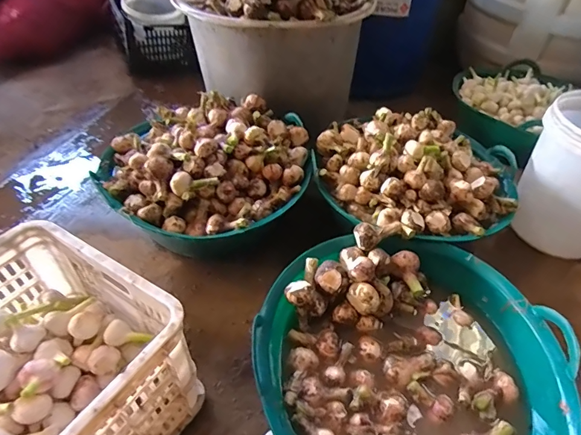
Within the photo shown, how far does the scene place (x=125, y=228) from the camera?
1181 millimetres

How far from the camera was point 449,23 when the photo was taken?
2018 mm

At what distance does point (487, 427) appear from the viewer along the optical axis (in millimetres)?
650

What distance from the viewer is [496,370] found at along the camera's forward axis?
71.2 centimetres

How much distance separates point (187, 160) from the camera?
3.142ft

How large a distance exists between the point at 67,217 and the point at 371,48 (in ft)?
4.063

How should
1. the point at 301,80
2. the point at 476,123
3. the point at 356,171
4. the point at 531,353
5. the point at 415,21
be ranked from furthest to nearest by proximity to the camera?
the point at 415,21
the point at 476,123
the point at 301,80
the point at 356,171
the point at 531,353

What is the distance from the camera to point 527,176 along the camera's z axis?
107.2 cm

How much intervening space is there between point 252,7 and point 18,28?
1577 millimetres

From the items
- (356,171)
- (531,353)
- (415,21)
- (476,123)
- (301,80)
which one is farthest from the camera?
(415,21)

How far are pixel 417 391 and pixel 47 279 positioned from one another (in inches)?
28.87

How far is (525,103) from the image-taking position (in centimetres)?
137.5

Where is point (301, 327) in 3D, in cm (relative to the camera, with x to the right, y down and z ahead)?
(2.3, 21.9, 78.1)

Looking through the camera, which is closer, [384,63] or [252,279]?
[252,279]

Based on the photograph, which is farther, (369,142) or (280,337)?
(369,142)

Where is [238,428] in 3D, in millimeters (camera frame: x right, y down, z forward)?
(-95, 388, 730)

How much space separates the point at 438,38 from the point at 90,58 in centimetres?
190.6

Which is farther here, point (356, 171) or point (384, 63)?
point (384, 63)

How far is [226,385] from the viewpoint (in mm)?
802

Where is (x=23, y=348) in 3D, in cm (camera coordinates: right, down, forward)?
(-43.9, 21.7, 68.1)

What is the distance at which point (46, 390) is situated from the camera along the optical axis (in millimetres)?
650

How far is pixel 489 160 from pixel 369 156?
0.408 metres

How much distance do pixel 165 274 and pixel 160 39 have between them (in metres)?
1.318
